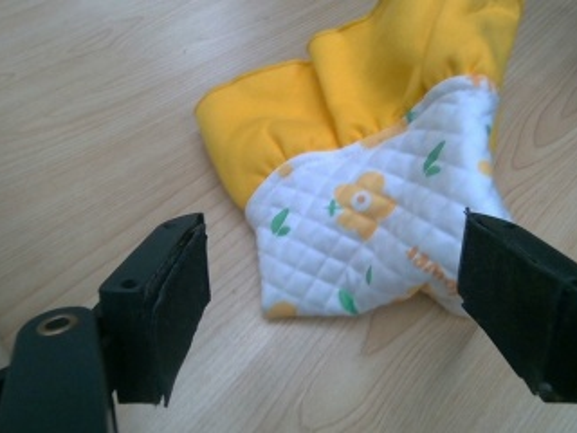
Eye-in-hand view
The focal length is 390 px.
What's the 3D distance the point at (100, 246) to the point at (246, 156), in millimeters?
89
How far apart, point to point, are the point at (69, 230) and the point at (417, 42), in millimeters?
196
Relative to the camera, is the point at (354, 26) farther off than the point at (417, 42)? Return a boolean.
true
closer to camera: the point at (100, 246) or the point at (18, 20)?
point at (100, 246)
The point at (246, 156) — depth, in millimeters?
201
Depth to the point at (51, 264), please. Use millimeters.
197
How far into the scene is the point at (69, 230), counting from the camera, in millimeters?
207
